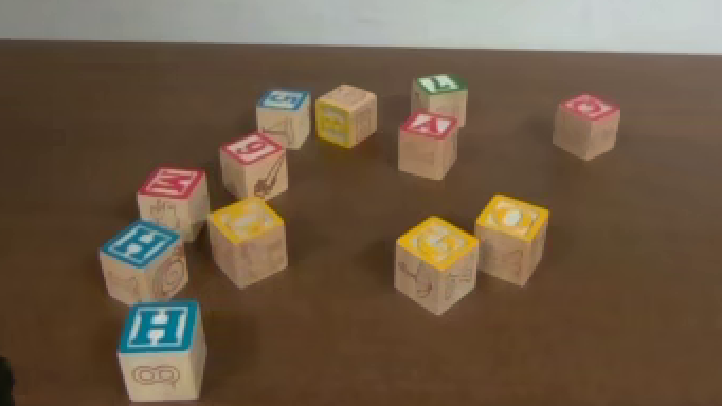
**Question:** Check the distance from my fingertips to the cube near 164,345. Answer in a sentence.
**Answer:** The gap is 20.5 cm.

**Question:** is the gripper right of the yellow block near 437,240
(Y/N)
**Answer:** N.

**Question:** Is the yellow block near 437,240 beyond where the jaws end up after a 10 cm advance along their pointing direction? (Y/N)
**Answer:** Y.

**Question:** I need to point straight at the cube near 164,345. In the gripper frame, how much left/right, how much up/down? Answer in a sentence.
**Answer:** In the gripper frame, pointing the fingers straight at the cube near 164,345 calls for a shift of 7.6 cm to the left and 12.8 cm down.

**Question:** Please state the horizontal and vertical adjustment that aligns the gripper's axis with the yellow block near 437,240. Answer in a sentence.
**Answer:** You'd move 4.2 cm to the right and 12.3 cm down.

